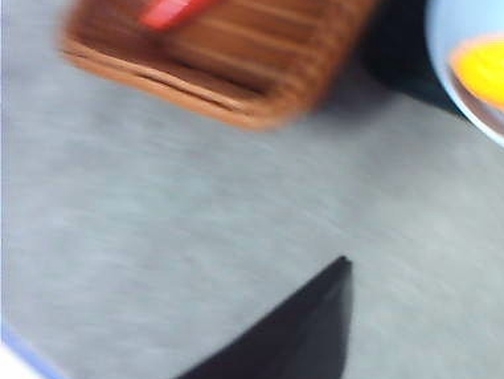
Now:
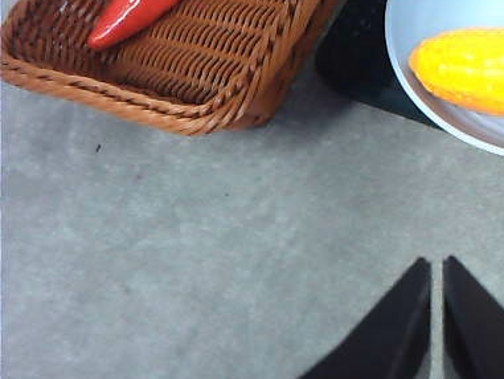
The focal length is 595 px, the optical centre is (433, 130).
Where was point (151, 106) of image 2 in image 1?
[213, 99]
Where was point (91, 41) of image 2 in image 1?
[149, 23]
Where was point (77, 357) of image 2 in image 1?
[144, 316]
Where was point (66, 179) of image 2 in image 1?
[128, 151]
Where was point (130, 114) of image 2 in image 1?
[193, 105]
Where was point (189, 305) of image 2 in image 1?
[246, 276]
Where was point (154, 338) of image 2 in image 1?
[214, 304]
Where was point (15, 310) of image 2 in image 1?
[85, 271]
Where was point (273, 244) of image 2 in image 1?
[321, 225]
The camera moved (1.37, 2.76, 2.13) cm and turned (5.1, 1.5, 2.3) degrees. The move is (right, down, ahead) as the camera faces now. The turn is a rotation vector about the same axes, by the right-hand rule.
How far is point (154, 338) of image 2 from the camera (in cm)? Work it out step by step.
Match in image 1: (214, 304)
Lens distortion: small
Corrected for the turn = (214, 304) rotated by (-5.1, -1.5, -2.3) degrees = (197, 375)
Disparity in x = 197 - 154 = 43 px
Pixels from centre = 197 - 433 = -236 px
Depth = (focal length * move right - pixels from centre * move ahead) / disparity = (595 * 1.37 - (-236) * 2.13) / 43 = (815.15 - (-502.68)) / 43 = 1317.83 / 43 = 30.6 cm
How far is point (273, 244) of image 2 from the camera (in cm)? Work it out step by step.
Match in image 1: (321, 225)
Lens distortion: small
Corrected for the turn = (321, 225) rotated by (-5.1, -1.5, -2.3) degrees = (308, 286)
Disparity in y = 286 - 244 = 42 px
Pixels from centre = 286 - 130 = 156 px
Depth = (focal length * move down - pixels from centre * move ahead) / disparity = (595 * 2.76 - 156 * 2.13) / 42 = (1642.2 - 332.28) / 42 = 1309.92 / 42 = 31.2 cm
